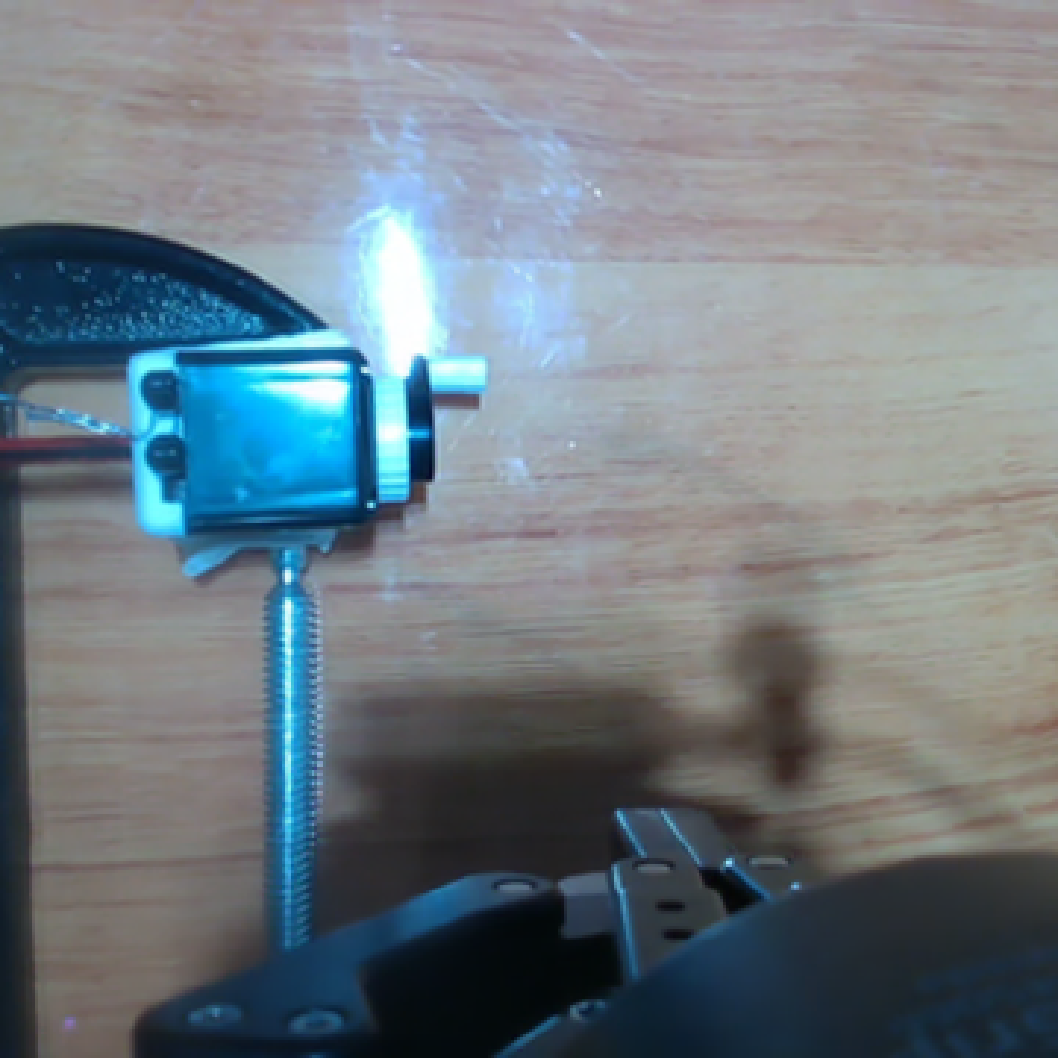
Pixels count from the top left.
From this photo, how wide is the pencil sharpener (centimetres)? 4.6 cm.
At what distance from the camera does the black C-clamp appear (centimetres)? 38.8 cm.
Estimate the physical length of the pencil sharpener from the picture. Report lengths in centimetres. 7.7 cm.
